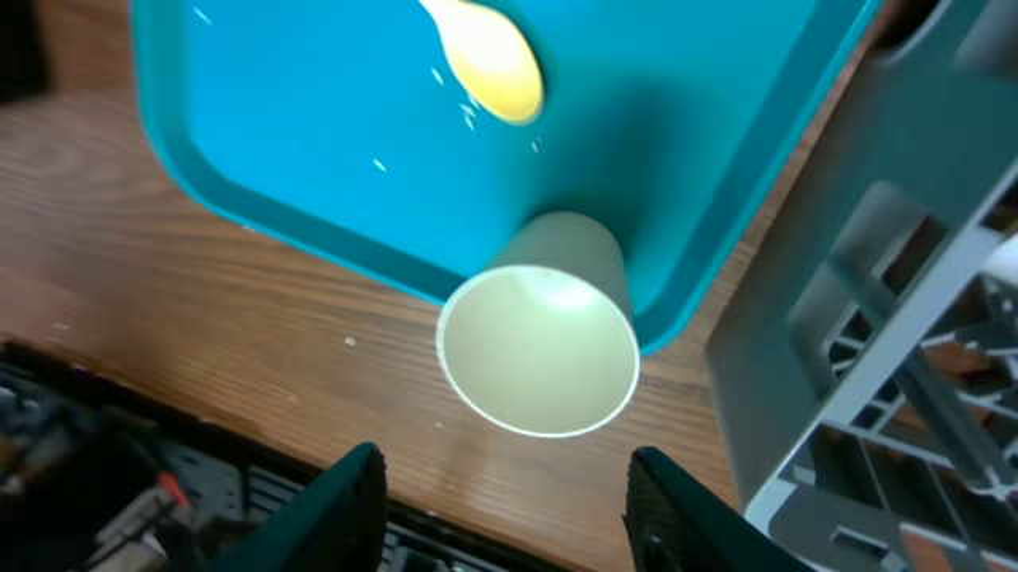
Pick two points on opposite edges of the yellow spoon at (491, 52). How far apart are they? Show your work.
Real size ≈ 3.3 cm
Opposite edges: (454, 71), (522, 37)
Size in the image = √((522 − 454)² + (71 − 37)²) = 76 px
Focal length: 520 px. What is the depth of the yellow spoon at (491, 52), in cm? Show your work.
Distance from the camera = focal length × real size / size in the image = 520 × 3.3 / 76 = 22.6 cm
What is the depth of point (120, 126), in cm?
30.1
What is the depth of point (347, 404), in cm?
36.1
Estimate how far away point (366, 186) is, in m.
0.273
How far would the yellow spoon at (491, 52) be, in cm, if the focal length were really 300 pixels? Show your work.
Distance from the camera = focal length × real size / size in the image = 300 × 3.3 / 76 = 13.0 cm
